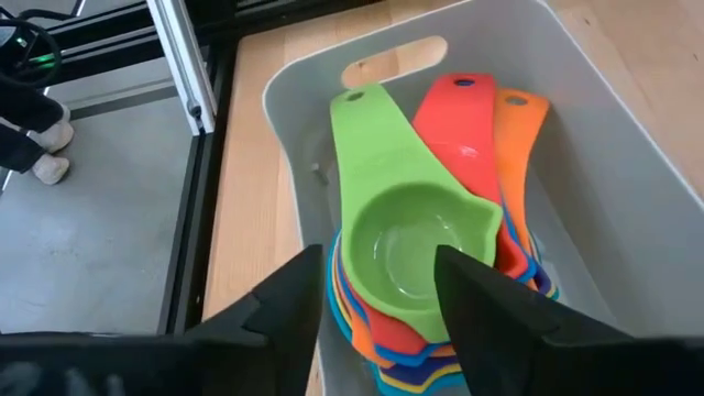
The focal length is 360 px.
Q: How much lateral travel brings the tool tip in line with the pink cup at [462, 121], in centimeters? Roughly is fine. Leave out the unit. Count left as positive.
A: -4
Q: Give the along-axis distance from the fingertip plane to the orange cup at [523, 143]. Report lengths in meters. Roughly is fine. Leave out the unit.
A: 0.04
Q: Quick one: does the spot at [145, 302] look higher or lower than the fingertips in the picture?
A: Lower
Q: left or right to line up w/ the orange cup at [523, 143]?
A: right
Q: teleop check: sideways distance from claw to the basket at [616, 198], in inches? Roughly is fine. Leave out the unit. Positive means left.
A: -4
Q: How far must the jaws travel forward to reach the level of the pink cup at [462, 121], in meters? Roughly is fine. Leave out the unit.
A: 0.05
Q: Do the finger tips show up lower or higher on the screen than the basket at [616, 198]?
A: Lower
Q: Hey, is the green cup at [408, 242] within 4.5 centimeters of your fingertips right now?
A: Yep
